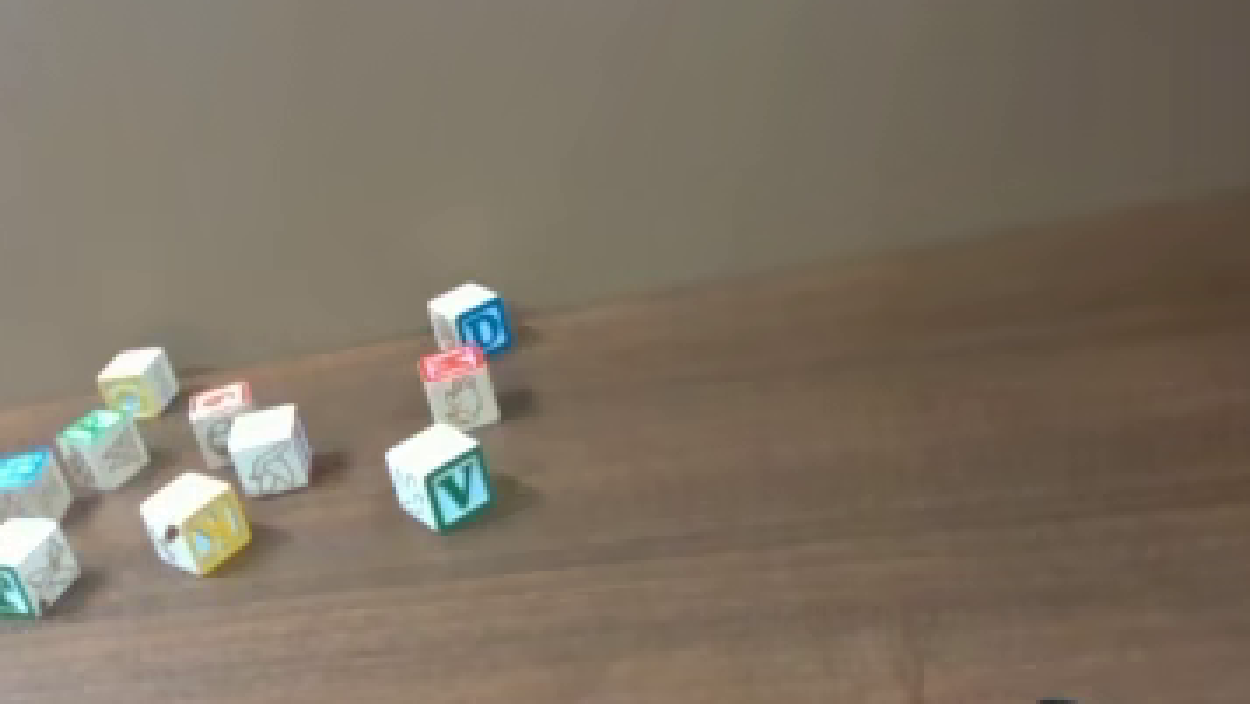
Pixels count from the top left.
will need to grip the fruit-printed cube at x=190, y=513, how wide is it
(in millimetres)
37 millimetres wide.
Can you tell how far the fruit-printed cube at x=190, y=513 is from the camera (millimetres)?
Roughly 463 millimetres from the viewpoint.
